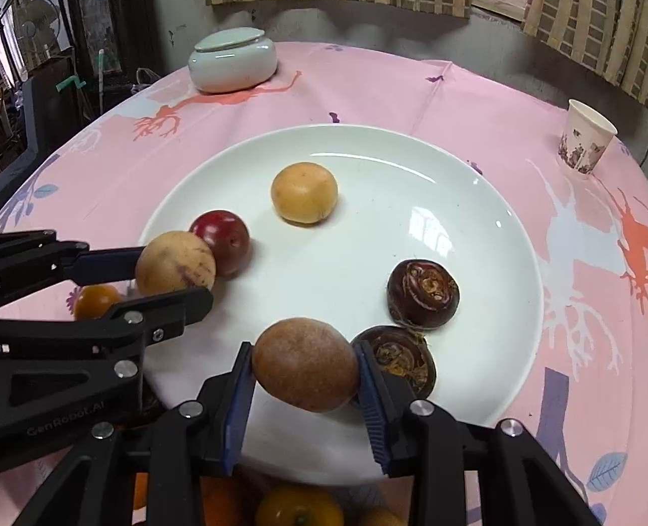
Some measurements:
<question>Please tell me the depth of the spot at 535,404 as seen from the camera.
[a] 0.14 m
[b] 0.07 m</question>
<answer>[a] 0.14 m</answer>
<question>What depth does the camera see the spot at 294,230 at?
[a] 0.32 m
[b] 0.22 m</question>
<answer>[b] 0.22 m</answer>
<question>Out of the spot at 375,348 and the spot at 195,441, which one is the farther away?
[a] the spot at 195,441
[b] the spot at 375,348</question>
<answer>[b] the spot at 375,348</answer>
